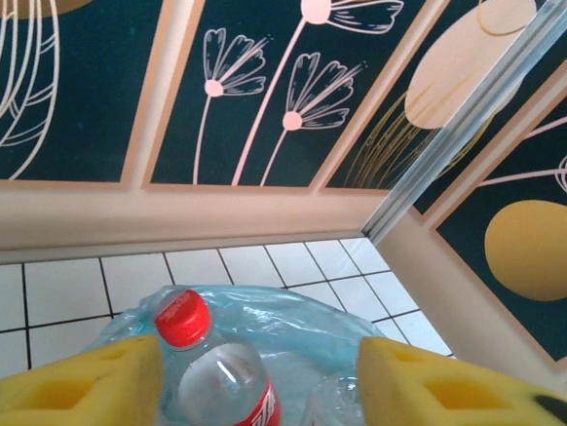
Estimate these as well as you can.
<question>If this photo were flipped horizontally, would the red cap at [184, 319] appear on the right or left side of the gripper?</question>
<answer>Right.</answer>
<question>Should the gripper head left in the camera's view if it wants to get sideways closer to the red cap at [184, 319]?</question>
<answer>Yes.</answer>
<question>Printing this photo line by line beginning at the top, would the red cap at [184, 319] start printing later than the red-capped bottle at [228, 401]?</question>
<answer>No.</answer>
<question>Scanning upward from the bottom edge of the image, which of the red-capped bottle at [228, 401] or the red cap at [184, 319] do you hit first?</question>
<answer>The red-capped bottle.</answer>
